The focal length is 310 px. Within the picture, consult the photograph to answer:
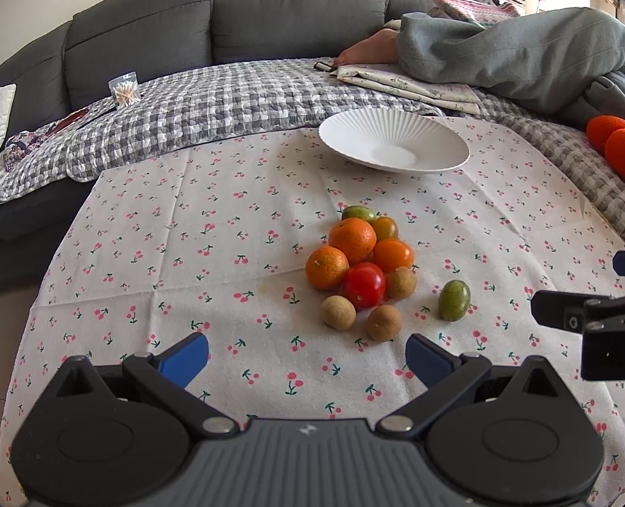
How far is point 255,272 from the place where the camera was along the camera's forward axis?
0.938ft

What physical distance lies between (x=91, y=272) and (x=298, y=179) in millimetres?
288

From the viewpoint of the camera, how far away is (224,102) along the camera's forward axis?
493mm

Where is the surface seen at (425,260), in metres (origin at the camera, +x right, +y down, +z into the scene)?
(0.112, 0.006, 0.286)

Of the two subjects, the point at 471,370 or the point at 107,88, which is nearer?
the point at 471,370

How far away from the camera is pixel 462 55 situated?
1.672ft

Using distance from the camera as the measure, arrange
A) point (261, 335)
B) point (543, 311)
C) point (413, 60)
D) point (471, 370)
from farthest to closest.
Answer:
point (413, 60) > point (261, 335) > point (543, 311) > point (471, 370)

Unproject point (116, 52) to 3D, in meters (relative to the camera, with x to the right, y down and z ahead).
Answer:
(-0.677, -0.715, 0.717)

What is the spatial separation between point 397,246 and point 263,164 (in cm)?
24.6

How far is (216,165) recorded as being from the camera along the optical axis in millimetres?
437

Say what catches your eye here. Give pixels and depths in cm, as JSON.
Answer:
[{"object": "shiny red tomato", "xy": [364, 284], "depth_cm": 23.7}]

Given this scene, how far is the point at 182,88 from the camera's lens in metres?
0.59

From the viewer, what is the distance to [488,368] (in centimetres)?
8.0

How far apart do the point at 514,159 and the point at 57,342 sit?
697mm

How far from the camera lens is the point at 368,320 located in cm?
22.8

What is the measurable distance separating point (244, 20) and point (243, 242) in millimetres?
885

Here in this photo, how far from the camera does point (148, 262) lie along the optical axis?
11.73 inches

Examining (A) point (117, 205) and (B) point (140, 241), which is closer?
(B) point (140, 241)
